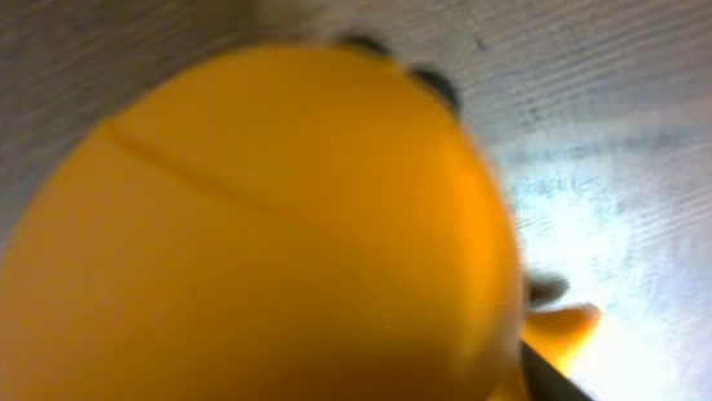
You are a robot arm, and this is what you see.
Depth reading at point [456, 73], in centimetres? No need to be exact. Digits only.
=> 11
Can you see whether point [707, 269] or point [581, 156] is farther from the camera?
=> point [707, 269]
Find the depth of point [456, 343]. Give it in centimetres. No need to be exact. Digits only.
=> 8
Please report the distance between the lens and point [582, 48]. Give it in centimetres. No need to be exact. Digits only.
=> 11
